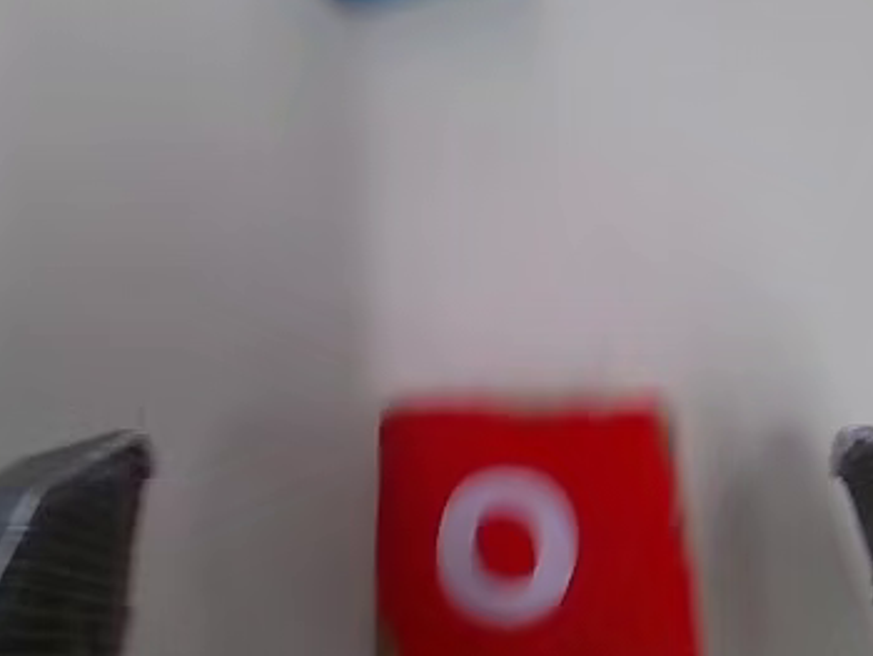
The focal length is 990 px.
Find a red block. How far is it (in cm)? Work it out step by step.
Location: (535, 582)
Edge pixels: (379, 556), (685, 549)
Apparent size = sqrt((685 - 379)^2 + (556 - 549)^2) = 306 px
Physical size: about 3.0 cm
Depth = focal length * physical size / apparent size = 990 * 3.0 / 306 = 9.7 cm
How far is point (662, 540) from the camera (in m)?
0.10
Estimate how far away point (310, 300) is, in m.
0.12
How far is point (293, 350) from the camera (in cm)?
12.0
